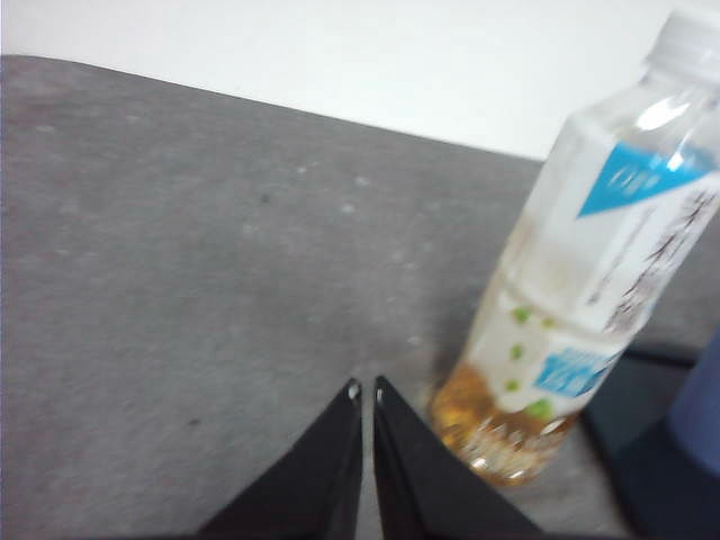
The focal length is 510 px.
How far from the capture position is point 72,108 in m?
0.52

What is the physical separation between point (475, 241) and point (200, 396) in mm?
306

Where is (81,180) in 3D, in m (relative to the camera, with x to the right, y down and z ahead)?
(-0.228, -0.072, 0.408)

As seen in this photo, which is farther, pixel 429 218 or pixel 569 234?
pixel 429 218

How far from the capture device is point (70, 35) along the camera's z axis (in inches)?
24.37

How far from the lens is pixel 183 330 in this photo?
0.30 m

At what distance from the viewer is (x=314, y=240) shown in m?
0.42

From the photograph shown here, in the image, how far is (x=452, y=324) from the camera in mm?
365

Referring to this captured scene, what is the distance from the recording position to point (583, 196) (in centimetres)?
18.6

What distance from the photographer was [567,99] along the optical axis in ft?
2.28

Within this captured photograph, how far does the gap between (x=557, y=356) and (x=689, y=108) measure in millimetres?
101

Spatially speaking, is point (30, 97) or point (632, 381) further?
point (30, 97)

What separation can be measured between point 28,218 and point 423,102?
493 mm

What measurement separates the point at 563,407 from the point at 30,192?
1.263ft

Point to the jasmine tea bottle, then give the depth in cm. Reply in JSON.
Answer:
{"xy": [584, 271], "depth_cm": 19.0}

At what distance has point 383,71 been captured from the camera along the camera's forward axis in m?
0.66

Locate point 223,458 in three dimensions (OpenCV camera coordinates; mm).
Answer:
(-67, 86, 236)

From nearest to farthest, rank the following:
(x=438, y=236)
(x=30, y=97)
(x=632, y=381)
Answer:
(x=632, y=381) < (x=438, y=236) < (x=30, y=97)
